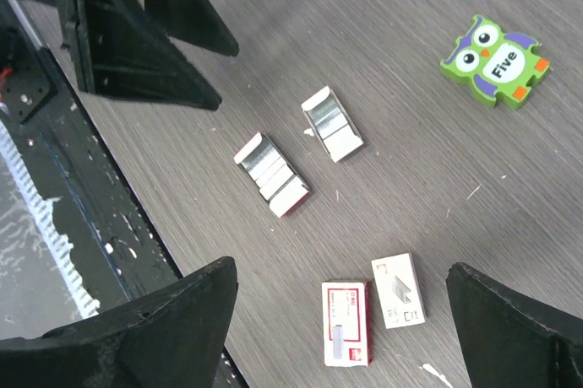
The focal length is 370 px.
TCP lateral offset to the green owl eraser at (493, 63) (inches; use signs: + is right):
4.5
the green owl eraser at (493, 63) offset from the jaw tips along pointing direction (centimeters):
16.6
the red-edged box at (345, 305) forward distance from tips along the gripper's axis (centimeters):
4.4
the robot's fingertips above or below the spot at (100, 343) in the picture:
above
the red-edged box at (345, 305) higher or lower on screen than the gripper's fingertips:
lower
